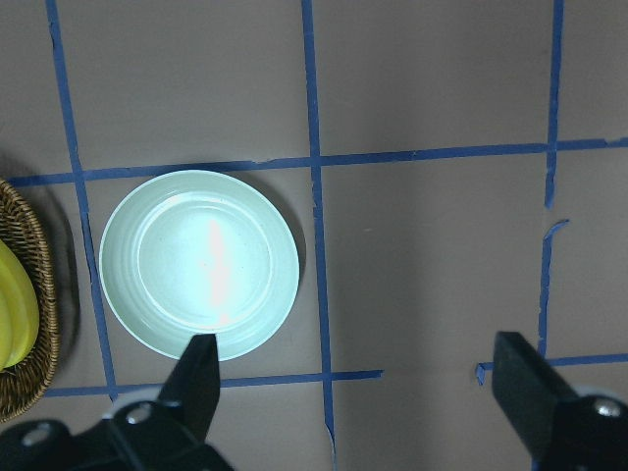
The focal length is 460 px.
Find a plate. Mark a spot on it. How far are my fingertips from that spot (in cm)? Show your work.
Where the fingertips would meet: at (355, 345), depth ≈ 15.9 cm
Plate: at (199, 259), depth ≈ 47.2 cm
Ahead = object depth − fingertip depth = 47.2 − 15.9 = 31.3 cm
Right of the fingertips ≈ -13.7 cm
Down from the fingertips ≈ -1.2 cm
Distance = √(ahead² + right² + down²) = √(31.3² + (-13.7)² + (-1.2)²) = 34.2 cm
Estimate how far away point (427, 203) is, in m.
0.471
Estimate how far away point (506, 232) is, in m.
0.480
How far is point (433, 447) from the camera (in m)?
0.531
